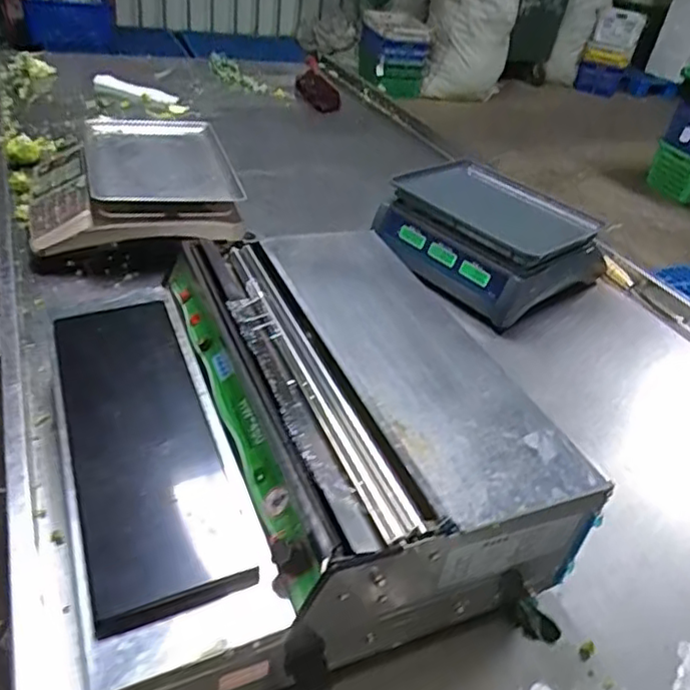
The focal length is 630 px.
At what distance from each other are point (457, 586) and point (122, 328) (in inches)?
17.72

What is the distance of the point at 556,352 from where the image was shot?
1.020m

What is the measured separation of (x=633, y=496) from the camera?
77.3 cm

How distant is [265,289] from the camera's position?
28.91 inches

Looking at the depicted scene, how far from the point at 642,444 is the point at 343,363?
1.585ft

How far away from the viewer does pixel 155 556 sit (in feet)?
1.621

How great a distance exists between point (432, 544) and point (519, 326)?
2.101 ft

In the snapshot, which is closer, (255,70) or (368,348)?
(368,348)

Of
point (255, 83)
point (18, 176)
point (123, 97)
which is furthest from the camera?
point (255, 83)

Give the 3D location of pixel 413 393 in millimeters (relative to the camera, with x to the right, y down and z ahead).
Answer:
(66, 47, 612)

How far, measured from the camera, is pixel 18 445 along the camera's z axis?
65.2 cm

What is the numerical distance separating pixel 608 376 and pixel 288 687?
0.691 metres

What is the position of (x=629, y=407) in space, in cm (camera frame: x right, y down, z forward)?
(41.6, 9.1, 92.3)

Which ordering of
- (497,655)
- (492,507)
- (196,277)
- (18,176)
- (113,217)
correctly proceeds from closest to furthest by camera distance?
(492,507) → (497,655) → (196,277) → (113,217) → (18,176)

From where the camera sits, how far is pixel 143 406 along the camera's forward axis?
0.624m

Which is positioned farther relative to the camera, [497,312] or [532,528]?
[497,312]

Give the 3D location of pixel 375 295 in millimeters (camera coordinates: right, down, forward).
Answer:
(36, -59, 755)

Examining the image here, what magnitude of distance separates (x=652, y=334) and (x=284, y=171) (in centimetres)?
82.8

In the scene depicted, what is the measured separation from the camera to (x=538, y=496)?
52.6cm

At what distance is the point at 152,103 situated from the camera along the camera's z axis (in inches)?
64.95

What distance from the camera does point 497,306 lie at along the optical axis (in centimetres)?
102.6

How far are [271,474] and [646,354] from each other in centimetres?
73.3

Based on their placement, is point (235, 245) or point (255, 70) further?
point (255, 70)
